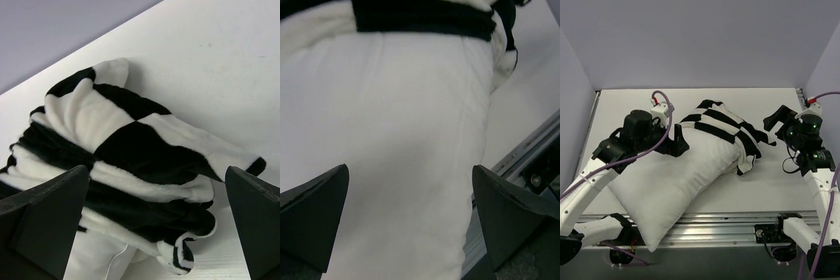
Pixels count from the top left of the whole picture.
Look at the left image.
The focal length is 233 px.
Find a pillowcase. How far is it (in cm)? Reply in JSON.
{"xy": [129, 151], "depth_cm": 27.0}
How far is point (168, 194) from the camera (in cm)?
26.2
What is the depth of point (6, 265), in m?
0.072
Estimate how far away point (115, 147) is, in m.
0.273
